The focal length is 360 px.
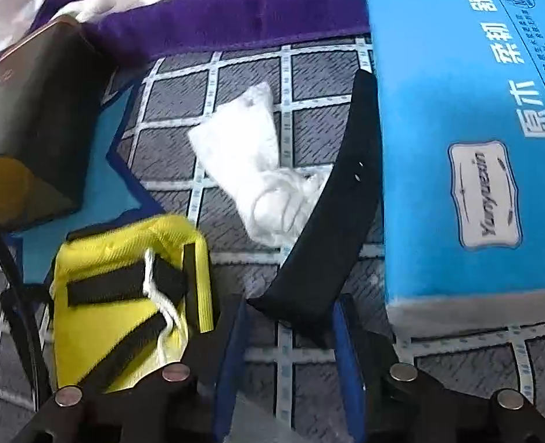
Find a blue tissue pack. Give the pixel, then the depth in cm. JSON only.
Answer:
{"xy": [509, 132], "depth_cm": 7.5}

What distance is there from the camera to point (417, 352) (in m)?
0.110

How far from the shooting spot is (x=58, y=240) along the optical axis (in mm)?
177

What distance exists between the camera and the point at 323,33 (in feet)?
0.589

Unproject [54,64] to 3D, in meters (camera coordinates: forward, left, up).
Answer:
(0.164, 0.127, 0.089)

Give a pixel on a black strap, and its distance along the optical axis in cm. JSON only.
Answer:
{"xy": [335, 202], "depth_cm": 12.8}

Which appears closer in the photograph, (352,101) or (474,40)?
(474,40)

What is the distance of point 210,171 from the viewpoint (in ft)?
0.540

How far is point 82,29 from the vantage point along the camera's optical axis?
0.625 ft

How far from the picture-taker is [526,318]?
3.23 inches

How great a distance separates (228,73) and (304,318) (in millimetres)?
144

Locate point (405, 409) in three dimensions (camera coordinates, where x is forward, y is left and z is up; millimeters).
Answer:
(68, -29, -42)

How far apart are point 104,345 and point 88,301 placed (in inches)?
0.76

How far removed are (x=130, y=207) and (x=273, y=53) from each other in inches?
4.57

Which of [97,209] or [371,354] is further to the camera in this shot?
[97,209]

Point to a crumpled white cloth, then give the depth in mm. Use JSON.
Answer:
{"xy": [259, 166], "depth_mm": 147}

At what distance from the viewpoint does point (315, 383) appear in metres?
0.114

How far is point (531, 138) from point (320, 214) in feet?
0.246

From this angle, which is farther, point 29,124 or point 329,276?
point 29,124

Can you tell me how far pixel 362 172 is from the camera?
0.134m

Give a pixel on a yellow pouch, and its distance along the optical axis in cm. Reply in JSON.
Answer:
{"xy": [125, 300], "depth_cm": 12.7}
